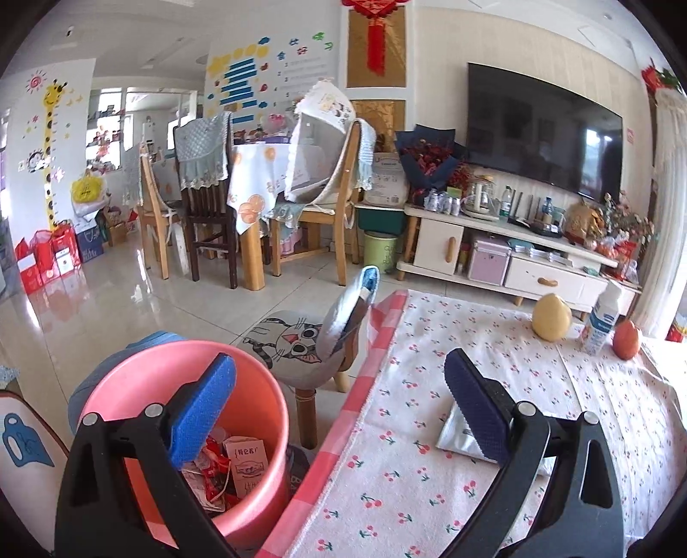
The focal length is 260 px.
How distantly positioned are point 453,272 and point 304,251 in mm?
1044

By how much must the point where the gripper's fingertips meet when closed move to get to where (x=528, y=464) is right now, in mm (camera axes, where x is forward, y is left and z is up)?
(-89, -48, -12)

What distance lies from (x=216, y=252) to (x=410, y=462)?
1.908 metres

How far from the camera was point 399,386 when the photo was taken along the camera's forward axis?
28.1 cm

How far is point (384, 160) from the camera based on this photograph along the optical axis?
4.890ft

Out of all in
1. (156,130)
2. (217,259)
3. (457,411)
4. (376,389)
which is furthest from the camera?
(156,130)

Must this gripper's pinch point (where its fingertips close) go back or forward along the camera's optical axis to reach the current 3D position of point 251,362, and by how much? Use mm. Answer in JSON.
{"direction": "forward", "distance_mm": 112}

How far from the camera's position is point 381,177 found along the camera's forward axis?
1503 mm

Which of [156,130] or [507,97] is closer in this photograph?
[507,97]

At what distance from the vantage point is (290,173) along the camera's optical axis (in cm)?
111.8

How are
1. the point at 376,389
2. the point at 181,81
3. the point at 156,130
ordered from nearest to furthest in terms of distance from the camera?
the point at 376,389
the point at 181,81
the point at 156,130

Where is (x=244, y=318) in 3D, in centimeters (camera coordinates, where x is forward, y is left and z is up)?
(118.2, 44.6, -17.8)

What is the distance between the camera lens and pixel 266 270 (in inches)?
64.26

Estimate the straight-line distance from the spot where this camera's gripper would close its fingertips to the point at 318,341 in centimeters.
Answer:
31.2

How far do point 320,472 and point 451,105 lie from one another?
1.808 meters

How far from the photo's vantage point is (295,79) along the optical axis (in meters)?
1.579

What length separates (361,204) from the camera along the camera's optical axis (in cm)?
154.4

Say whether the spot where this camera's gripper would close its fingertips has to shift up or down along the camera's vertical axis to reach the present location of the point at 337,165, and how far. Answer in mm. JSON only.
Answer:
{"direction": "up", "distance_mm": 595}

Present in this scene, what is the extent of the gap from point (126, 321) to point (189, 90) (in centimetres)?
428.4

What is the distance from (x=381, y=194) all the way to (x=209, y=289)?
116.4cm

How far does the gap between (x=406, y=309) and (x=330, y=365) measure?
8.63 inches

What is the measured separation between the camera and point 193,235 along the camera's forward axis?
1389 millimetres

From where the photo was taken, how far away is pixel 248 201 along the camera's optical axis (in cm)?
115.1

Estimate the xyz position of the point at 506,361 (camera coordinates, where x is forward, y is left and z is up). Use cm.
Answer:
(31.2, -24.0, -11.7)

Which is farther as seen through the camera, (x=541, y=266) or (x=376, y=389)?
(x=541, y=266)

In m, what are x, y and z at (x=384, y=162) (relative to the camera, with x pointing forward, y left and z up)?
(1.489, -0.274, 0.726)

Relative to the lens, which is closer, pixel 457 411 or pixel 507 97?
pixel 457 411
